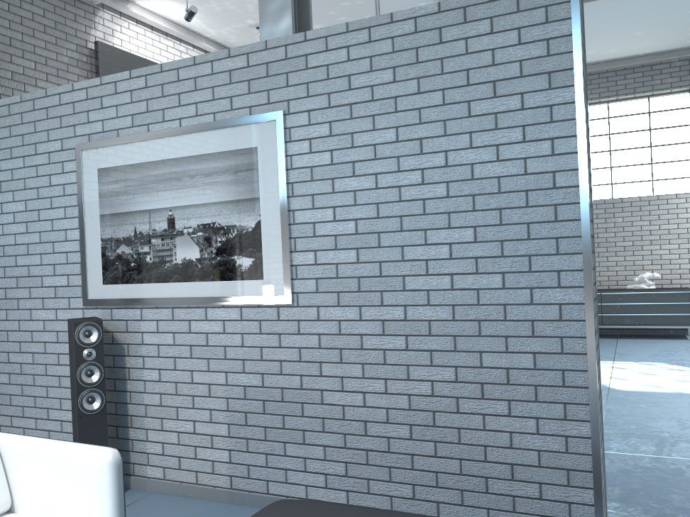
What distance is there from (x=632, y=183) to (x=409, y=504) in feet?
25.8

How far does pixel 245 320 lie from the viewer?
342 centimetres

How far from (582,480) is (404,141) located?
171 centimetres

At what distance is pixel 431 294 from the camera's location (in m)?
2.98

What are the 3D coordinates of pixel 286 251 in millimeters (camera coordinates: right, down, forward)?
(-306, -37, 3281)

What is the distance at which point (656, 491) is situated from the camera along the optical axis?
3387 mm

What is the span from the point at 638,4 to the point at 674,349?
4112 mm

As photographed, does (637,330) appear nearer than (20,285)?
No

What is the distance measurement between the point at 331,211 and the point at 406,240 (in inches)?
16.8

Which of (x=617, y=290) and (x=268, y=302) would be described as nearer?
(x=268, y=302)

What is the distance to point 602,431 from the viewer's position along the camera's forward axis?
9.62 feet

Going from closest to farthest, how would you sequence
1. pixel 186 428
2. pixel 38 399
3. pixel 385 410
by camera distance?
pixel 385 410 < pixel 186 428 < pixel 38 399

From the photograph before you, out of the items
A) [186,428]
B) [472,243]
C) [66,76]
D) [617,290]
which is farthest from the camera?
[617,290]

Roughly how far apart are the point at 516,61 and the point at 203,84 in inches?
67.1

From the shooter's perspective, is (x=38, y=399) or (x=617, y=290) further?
(x=617, y=290)

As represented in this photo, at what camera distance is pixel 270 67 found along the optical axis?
3320mm

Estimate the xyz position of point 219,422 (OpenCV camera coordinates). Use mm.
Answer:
(-699, 914, 3504)

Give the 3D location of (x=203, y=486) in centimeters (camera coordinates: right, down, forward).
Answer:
(-80, 129, 356)

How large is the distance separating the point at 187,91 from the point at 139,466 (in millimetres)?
2227

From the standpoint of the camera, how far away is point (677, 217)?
9011 millimetres

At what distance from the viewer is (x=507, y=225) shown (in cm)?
283

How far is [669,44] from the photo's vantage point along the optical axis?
854 centimetres

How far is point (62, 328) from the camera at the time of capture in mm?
3998
